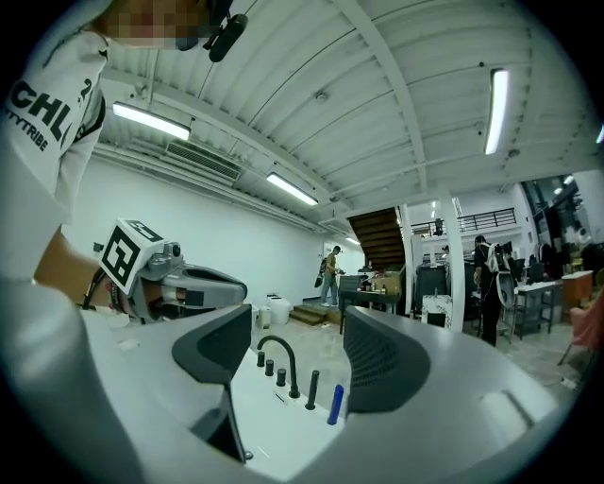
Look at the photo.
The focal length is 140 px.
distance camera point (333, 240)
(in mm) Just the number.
5047

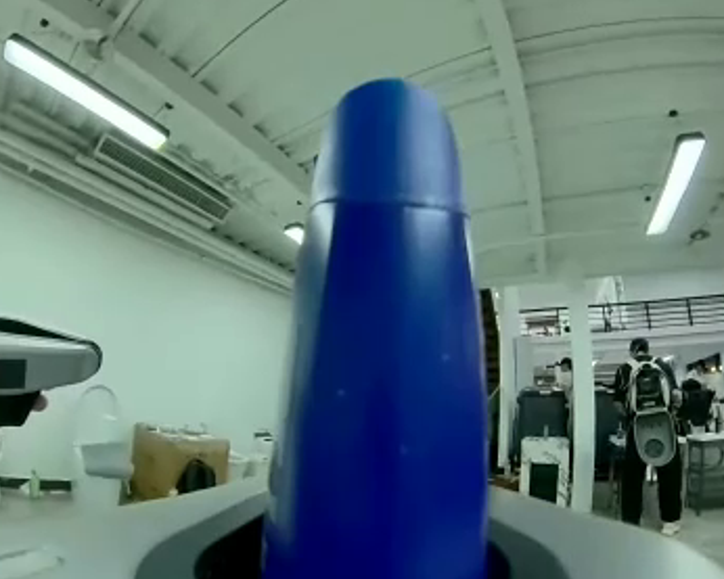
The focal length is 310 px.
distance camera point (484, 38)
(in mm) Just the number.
1334

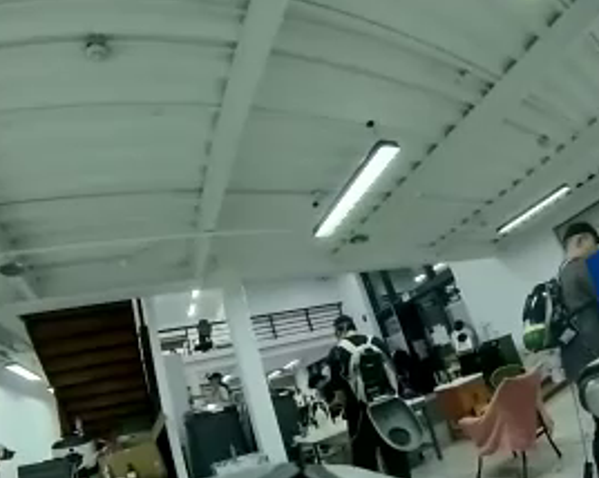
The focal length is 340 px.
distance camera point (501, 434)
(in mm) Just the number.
2017

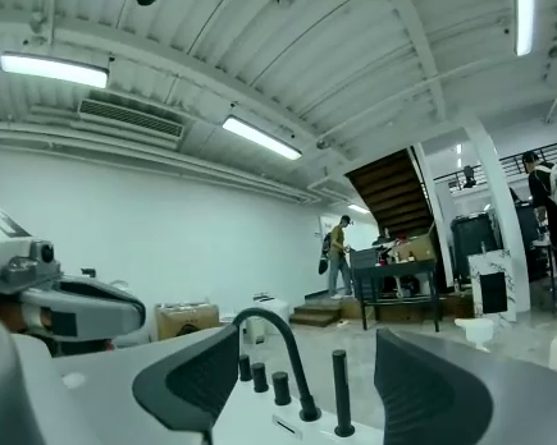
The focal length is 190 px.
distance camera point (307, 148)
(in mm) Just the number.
2886

